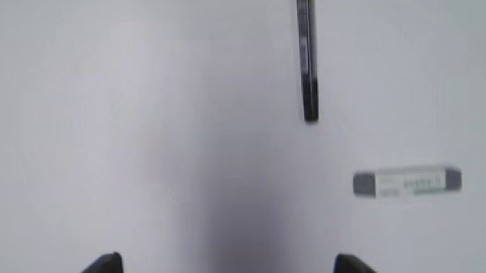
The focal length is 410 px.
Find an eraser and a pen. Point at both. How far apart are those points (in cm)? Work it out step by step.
Eraser: pixel (405, 181), depth ≈ 25.9 cm
Pen: pixel (310, 54), depth ≈ 24.4 cm
Gap across the image ≈ 9.7 cm
Depth gap = 25.9 - 24.4 = 1.5 cm
Distance = √(gap across the image² + depth gap²) = √(9.7² + 1.5²) = 9.8 cm
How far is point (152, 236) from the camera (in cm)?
26.7
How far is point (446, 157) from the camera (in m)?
0.27
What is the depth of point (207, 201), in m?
0.26
